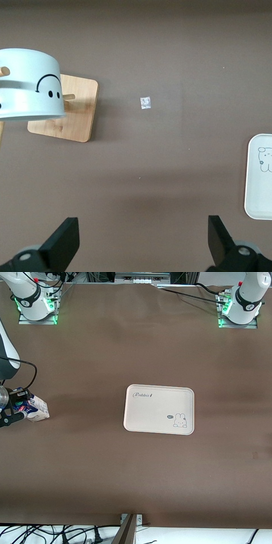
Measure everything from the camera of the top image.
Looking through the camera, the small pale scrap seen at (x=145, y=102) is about 56 cm away.
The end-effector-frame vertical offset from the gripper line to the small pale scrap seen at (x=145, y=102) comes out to 12 cm up.
